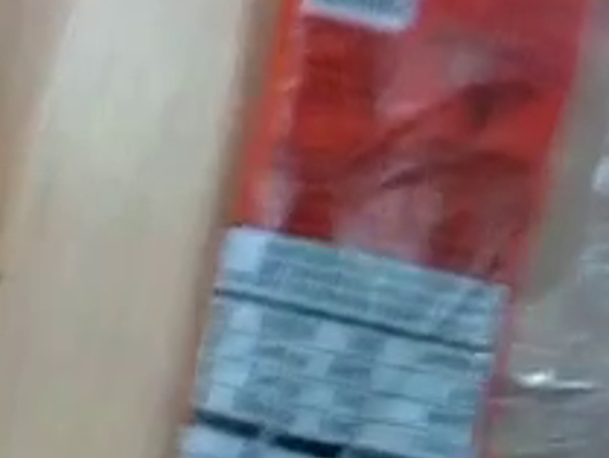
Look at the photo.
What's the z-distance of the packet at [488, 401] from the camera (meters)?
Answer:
0.143 m
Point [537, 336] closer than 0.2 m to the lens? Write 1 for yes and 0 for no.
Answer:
1
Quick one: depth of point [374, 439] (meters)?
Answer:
0.137 m
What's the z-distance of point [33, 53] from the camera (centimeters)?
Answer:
12.0 cm
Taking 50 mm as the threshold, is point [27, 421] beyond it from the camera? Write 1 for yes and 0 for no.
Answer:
1
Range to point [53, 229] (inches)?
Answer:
4.8 in
